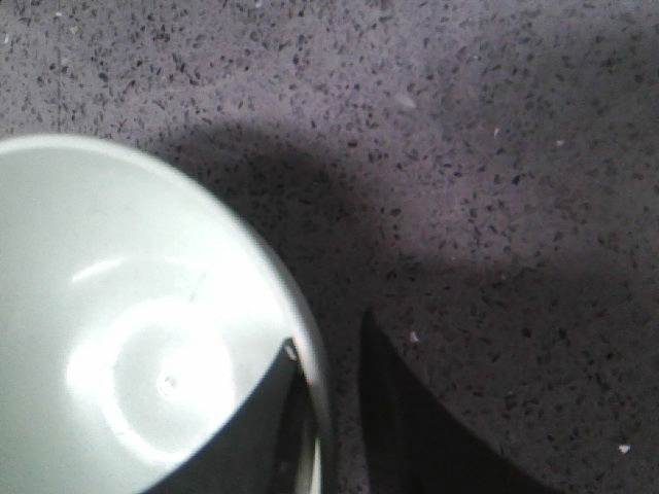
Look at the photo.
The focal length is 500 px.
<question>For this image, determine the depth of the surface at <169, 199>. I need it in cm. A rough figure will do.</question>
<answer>13 cm.</answer>
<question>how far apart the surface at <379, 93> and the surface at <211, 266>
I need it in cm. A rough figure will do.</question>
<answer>7 cm.</answer>
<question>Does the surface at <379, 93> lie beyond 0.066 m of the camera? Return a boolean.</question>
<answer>True</answer>
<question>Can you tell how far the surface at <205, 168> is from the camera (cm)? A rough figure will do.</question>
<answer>16 cm.</answer>
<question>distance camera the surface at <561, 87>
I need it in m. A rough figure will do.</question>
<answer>0.13 m.</answer>
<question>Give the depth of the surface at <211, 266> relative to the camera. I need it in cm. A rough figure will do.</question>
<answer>14 cm.</answer>
